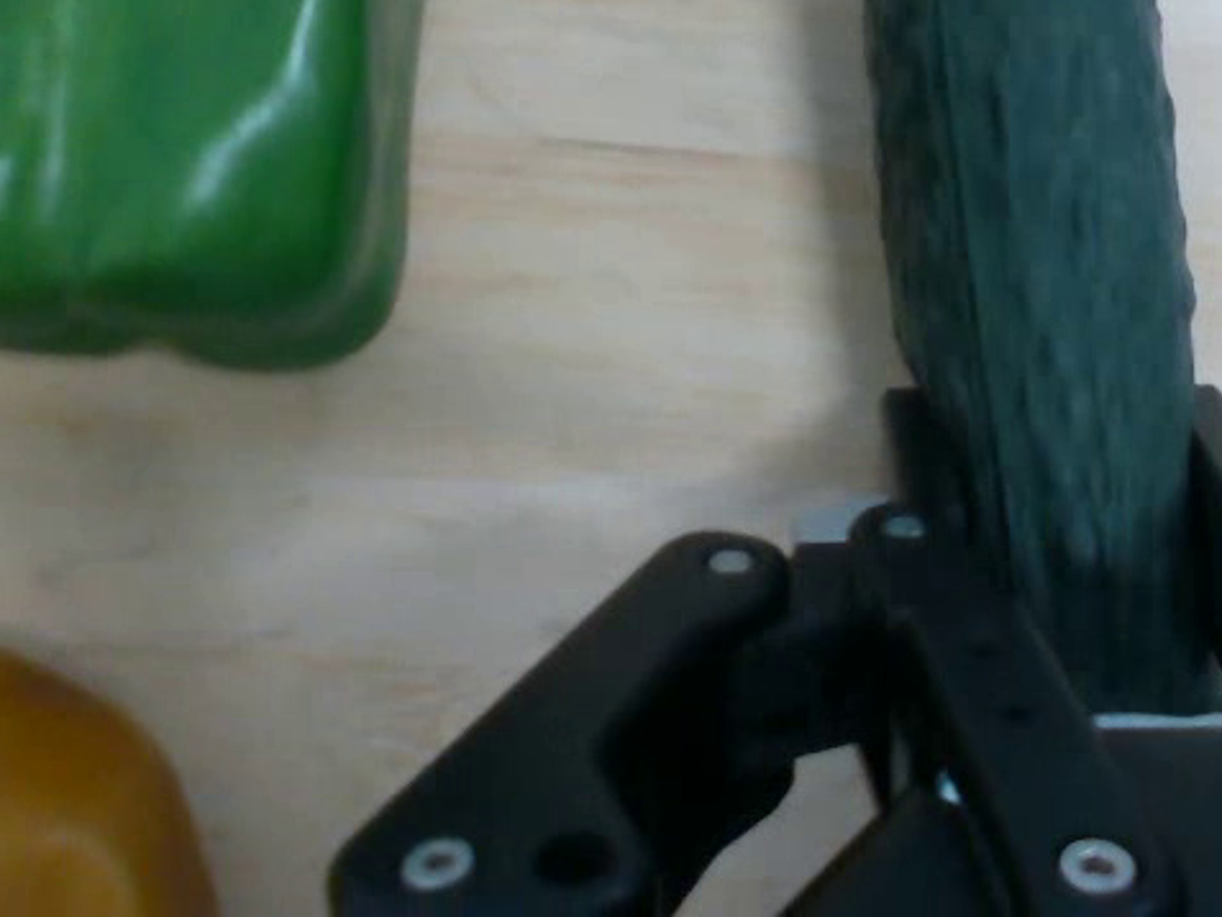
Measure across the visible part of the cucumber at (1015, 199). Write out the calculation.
Actual span: about 3.5 cm
Edge pixels: (882, 214), (1178, 182)
Span in the image = sqrt((1178 - 882)^2 + (214 - 182)^2) = 298 px
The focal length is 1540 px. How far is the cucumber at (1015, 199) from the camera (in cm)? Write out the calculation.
Depth = focal length * actual span / span in the image = 1540 * 3.5 / 298 = 18.1 cm
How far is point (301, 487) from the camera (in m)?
0.20
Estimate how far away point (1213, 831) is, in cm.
10.6
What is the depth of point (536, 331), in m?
0.21
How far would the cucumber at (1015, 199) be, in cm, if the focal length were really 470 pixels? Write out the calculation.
Depth = focal length * actual span / span in the image = 470 * 3.5 / 298 = 5.5 cm
